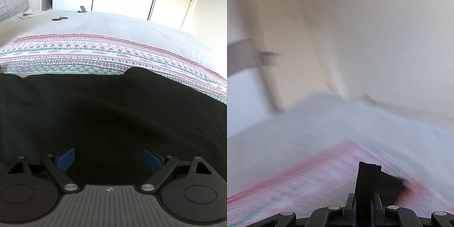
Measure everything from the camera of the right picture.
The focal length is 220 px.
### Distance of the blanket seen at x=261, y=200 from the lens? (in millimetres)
Approximately 456 mm.

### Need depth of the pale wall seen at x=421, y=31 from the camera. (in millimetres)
I'd estimate 1156 mm.

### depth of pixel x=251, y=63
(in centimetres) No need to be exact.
The camera is 190 cm from pixel x=251, y=63.

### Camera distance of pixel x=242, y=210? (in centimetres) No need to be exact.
It's about 44 cm away.

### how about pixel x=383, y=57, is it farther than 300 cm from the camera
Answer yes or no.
no

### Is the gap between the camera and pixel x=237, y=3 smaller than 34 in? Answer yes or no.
no

